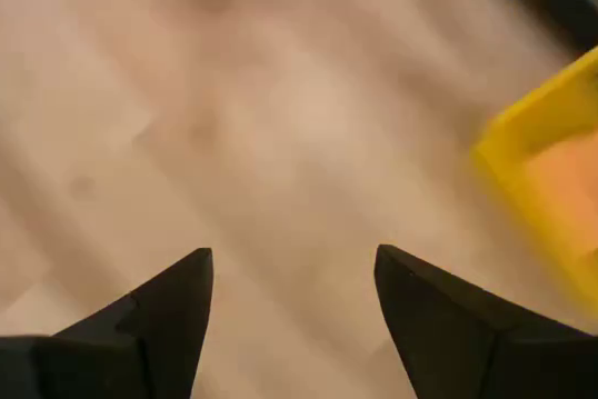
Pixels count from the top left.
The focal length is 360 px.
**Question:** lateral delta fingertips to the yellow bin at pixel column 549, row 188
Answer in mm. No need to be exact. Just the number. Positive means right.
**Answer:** 150

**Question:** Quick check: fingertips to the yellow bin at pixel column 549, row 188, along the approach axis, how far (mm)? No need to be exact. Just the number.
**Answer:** 93

